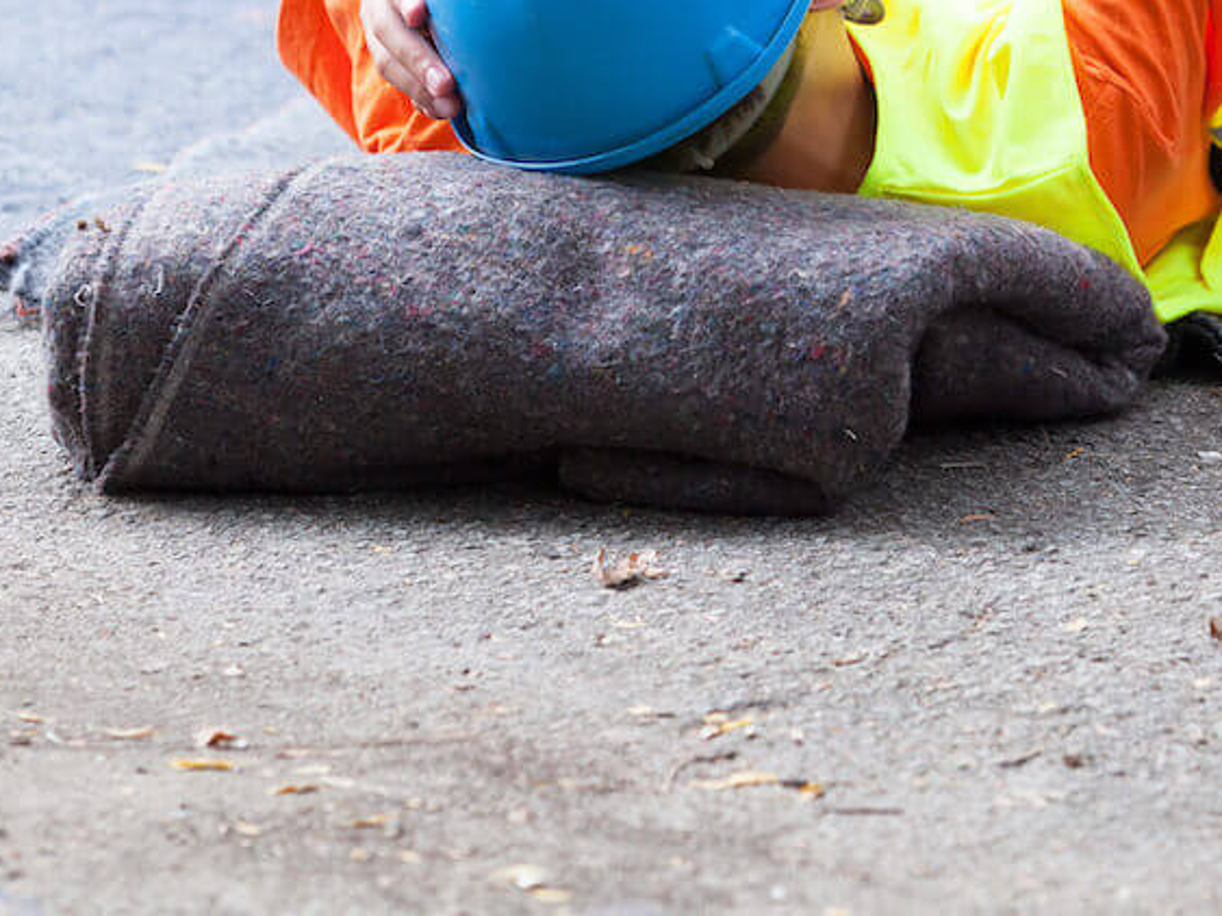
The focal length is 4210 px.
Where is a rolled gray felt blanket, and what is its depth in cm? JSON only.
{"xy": [558, 328], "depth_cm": 225.1}
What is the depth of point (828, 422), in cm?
224.0
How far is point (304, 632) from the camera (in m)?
2.169
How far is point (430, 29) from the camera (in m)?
2.285
